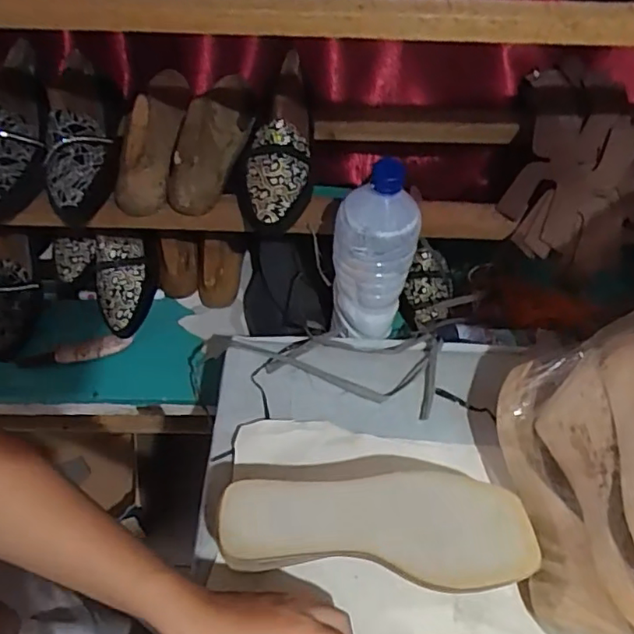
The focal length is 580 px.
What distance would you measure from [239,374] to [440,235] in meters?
0.284

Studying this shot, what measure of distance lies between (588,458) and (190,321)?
0.521 m

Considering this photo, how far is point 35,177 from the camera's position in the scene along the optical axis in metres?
0.625

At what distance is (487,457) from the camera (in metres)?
0.561

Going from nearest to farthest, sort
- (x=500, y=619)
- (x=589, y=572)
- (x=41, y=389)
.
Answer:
(x=589, y=572), (x=500, y=619), (x=41, y=389)

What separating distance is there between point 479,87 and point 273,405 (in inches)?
20.50

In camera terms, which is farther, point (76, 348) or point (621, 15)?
point (76, 348)

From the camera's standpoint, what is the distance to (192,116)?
600 mm

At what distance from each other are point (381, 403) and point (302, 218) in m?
0.223

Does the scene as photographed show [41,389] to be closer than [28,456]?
No

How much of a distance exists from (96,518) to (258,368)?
240 mm

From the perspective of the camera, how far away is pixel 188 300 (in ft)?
2.712

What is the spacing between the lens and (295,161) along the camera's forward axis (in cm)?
62.7

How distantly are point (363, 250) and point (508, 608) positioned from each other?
1.129ft

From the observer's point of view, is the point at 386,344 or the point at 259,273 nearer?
the point at 386,344

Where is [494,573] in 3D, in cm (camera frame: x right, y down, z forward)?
(13.1, 19.0, 42.7)

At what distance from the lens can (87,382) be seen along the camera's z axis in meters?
0.738

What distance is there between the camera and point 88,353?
2.458ft

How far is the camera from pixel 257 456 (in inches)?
21.38

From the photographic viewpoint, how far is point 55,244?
0.816m

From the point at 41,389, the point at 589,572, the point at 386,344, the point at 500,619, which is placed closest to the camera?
the point at 589,572

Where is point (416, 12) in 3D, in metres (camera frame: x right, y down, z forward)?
(0.076, -0.234, 0.444)

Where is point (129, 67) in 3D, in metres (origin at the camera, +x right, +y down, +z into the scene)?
(-0.261, -0.348, 0.805)
